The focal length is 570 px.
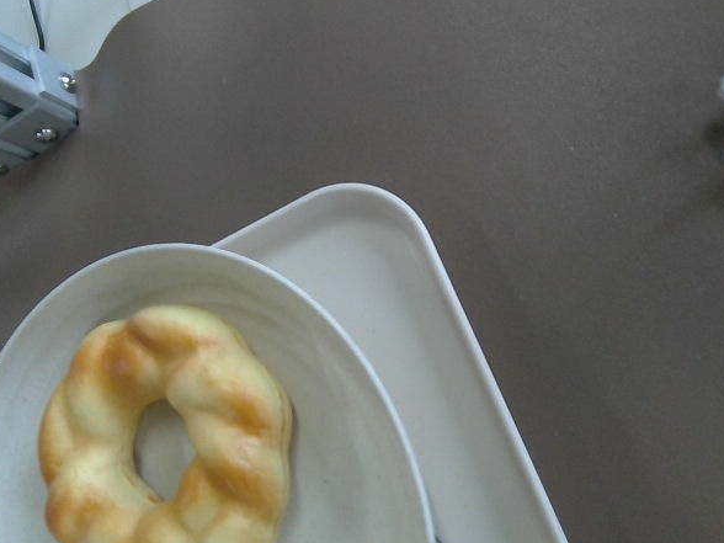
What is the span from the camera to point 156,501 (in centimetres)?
19.5

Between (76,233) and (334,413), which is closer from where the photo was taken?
(334,413)

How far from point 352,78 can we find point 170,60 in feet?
0.306

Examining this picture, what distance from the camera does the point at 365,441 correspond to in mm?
191

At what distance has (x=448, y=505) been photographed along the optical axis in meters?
0.190

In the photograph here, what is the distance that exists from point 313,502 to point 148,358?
75mm

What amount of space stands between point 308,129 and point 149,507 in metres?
0.152

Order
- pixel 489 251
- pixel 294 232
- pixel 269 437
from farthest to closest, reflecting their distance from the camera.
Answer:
pixel 294 232 → pixel 489 251 → pixel 269 437

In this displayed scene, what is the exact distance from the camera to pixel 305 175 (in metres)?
0.231

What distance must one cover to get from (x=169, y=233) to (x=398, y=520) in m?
0.151

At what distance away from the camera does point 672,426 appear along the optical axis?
174 mm

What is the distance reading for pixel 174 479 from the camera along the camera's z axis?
21.2 cm

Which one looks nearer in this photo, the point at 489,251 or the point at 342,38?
the point at 489,251

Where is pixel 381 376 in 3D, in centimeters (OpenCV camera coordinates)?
(0.7, 3.8, 20.5)

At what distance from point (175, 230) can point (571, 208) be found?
16.2 cm

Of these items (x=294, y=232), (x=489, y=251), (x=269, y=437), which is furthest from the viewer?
(x=294, y=232)

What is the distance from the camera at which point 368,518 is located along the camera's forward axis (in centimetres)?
18.8

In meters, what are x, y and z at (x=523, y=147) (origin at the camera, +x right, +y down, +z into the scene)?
(0.058, -0.044, 0.203)

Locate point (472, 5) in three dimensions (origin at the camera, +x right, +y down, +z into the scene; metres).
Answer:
(0.042, -0.102, 0.218)

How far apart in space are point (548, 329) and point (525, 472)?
0.047 meters

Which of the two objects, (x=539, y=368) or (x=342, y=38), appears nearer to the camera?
(x=539, y=368)

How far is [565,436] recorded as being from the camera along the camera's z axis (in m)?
0.183

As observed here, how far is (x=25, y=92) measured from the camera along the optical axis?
24.8 cm
